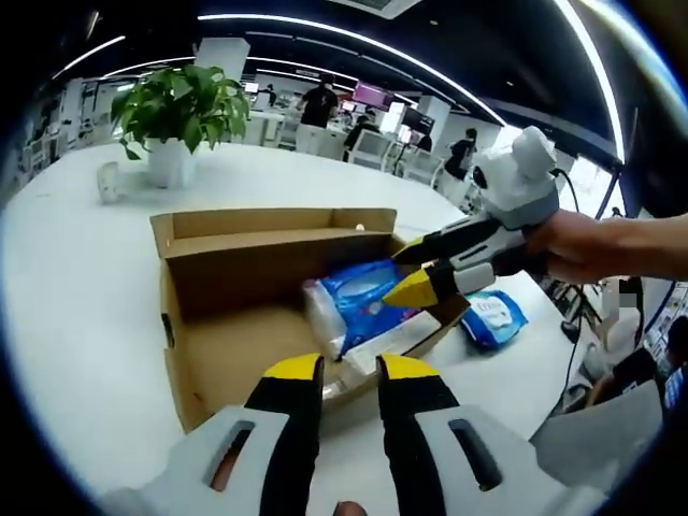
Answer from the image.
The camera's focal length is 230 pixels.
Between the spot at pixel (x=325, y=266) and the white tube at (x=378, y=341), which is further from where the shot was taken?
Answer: The spot at pixel (x=325, y=266).
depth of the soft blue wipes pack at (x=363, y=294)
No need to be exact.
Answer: About 242 mm.
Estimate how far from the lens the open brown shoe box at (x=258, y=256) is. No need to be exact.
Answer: About 213 mm.
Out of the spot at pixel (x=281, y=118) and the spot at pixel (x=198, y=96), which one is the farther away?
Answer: The spot at pixel (x=281, y=118).
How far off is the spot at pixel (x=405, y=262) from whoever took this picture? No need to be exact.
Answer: About 258 mm.
